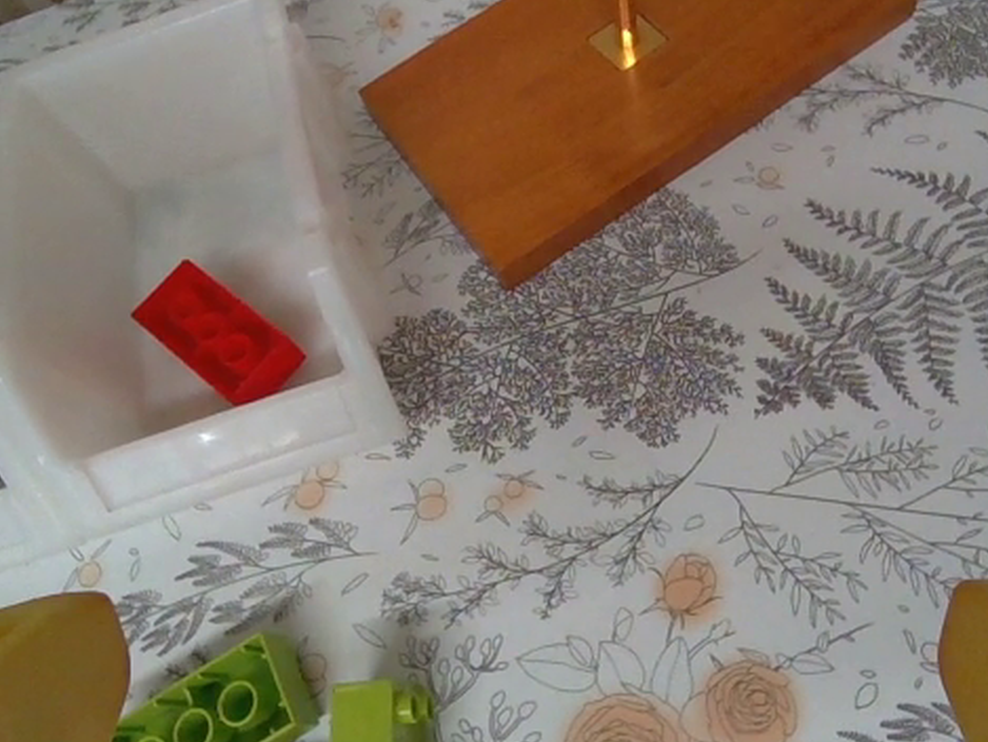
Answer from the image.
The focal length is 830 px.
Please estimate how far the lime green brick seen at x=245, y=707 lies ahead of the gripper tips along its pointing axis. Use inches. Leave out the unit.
4.6
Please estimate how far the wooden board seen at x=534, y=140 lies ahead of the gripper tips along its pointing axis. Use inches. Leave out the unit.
10.5
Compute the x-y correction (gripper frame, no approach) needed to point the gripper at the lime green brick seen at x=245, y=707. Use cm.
left: 9.1; down: 15.5
